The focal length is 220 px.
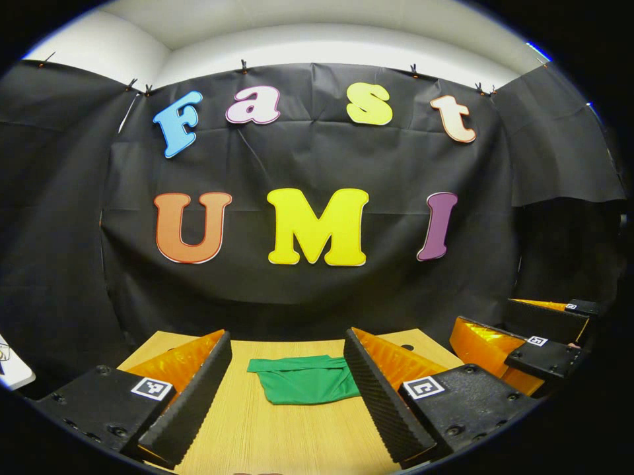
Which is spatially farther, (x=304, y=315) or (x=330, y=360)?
(x=304, y=315)

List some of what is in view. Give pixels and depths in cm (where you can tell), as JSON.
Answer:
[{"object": "green shirt", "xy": [302, 388], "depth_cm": 41.7}, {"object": "wooden table", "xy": [263, 435]}]

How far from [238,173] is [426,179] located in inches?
27.32

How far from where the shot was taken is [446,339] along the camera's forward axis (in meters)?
0.72

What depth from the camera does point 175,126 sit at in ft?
1.97

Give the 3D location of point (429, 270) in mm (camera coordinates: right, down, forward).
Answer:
(453, 146, 751)

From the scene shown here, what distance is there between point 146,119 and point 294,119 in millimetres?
670

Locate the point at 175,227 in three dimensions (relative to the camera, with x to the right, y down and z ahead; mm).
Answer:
(-487, -43, 614)

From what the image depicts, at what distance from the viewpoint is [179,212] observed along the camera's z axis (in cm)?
61.7

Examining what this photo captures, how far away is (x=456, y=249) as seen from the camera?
718 millimetres

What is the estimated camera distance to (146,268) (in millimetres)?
586

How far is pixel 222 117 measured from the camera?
627mm

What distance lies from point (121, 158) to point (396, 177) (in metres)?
1.11

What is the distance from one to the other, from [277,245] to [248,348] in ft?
1.37

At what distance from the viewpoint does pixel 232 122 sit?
63.0cm

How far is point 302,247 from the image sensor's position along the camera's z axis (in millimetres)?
693
